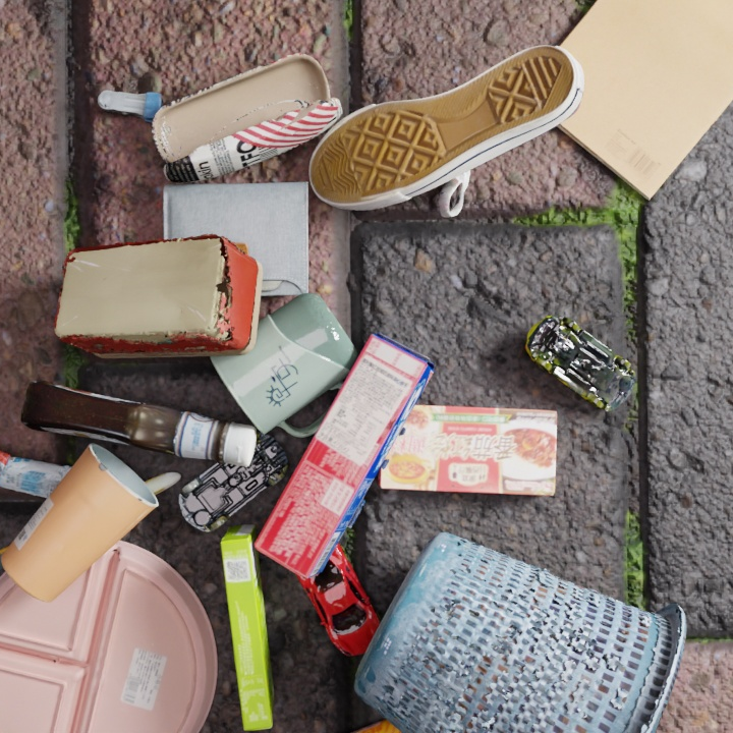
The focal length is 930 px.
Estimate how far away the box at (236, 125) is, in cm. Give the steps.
Edges: (159, 154), (329, 86)
Real size ~ 15.9 cm
Size in pixels = sqrt((329 - 159)**2 + (154 - 86)**2) = 183 px
Distance = focal length * real size / size in pixels = 930 * 15.9 / 183 = 80.8 cm
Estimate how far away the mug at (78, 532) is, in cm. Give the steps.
Edges: (129, 467), (26, 593)
Real size ~ 13.8 cm
Size in pixels = sqrt((129 - 26)**2 + (593 - 467)**2) = 163 px
Distance = focal length * real size / size in pixels = 930 * 13.8 / 163 = 78.7 cm
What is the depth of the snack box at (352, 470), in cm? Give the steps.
Edges: (405, 347), (282, 567)
Real size ~ 21.2 cm
Size in pixels = sqrt((405 - 282)**2 + (567 - 347)**2) = 252 px
Distance = focal length * real size / size in pixels = 930 * 21.2 / 252 = 78.2 cm
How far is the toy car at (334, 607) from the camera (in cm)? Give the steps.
Edges: (338, 544), (359, 655)
Real size ~ 9.9 cm
Size in pixels = sqrt((359 - 338)**2 + (655 - 544)**2) = 113 px
Distance = focal length * real size / size in pixels = 930 * 9.9 / 113 = 81.5 cm
